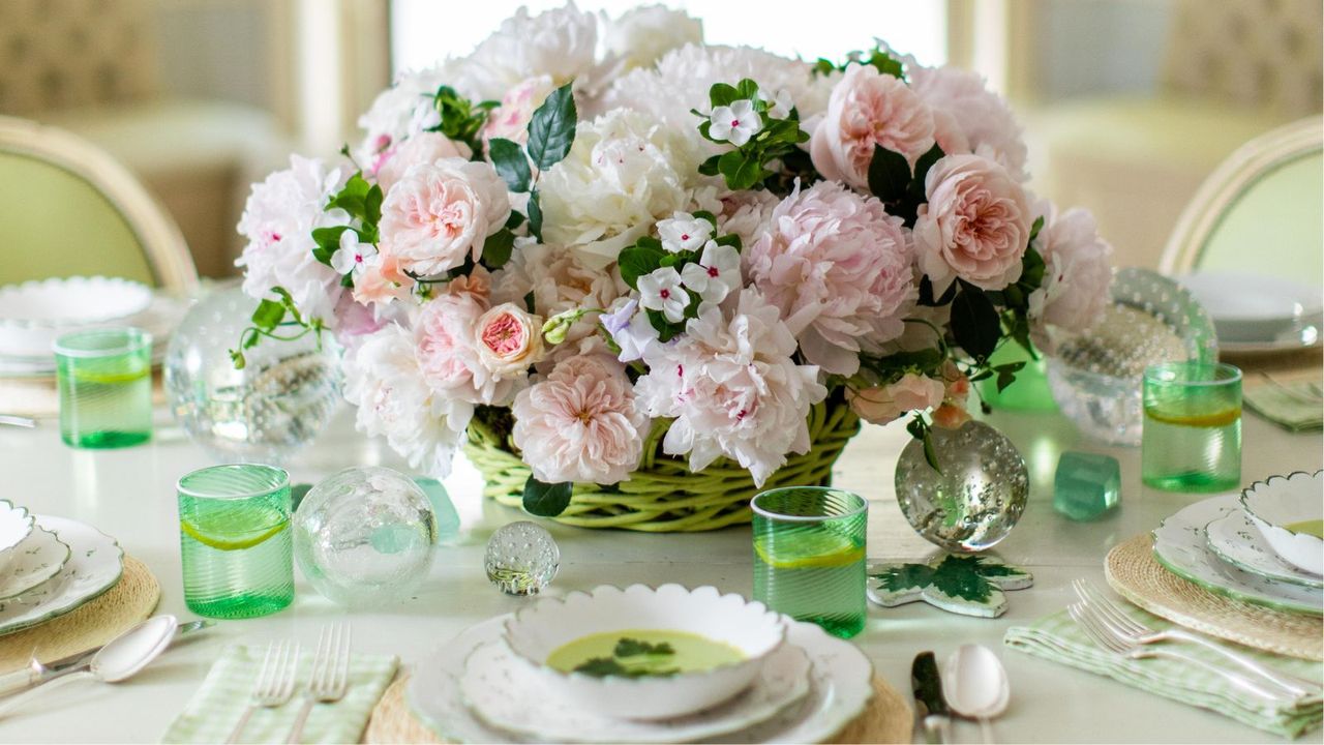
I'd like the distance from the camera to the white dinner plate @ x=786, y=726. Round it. 134 cm.
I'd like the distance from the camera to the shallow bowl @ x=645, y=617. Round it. 143 cm.
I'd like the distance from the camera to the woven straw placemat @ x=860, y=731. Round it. 137 cm.
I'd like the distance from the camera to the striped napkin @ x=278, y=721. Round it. 139 cm.
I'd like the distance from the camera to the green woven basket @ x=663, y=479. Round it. 169 cm.
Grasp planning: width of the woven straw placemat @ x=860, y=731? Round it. 34 cm.
